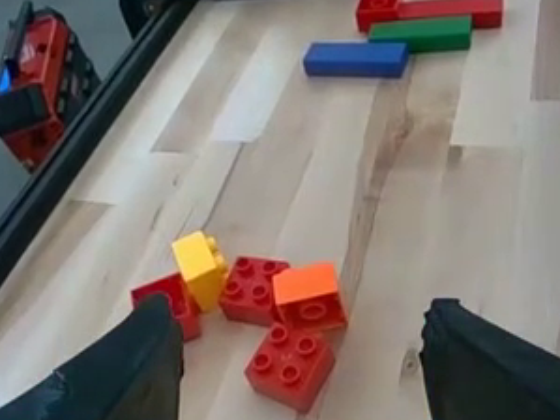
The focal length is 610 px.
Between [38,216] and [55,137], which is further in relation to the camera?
[55,137]

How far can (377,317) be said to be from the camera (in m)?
0.320

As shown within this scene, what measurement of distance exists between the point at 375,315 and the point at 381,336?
0.012m

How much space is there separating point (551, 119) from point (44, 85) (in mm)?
1389

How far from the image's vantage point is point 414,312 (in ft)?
1.038

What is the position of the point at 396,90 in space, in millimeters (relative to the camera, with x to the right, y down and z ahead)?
(82, -85, 440)

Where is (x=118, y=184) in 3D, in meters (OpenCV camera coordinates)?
(-0.120, -0.019, 0.447)

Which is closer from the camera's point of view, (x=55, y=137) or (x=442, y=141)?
(x=442, y=141)

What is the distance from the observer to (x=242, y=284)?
1.087ft

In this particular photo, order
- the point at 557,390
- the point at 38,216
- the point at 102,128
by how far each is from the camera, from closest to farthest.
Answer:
the point at 557,390 < the point at 38,216 < the point at 102,128

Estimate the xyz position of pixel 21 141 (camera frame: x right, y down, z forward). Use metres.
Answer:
(-0.688, -0.182, 1.578)

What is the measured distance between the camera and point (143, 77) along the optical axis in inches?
21.12

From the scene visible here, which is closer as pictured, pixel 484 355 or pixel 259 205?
pixel 484 355

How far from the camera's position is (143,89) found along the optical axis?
20.68 inches

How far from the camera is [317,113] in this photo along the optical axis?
0.444 meters

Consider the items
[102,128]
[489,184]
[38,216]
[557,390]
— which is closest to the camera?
[557,390]

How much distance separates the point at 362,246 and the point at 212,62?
0.822 ft

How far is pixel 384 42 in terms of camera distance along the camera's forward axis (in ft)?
1.531

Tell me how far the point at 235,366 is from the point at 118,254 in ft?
0.414

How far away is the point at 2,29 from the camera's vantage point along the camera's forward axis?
2.749m

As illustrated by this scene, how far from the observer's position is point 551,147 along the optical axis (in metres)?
0.369

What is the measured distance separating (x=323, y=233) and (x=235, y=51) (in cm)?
23.2

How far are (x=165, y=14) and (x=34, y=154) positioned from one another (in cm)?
117.1
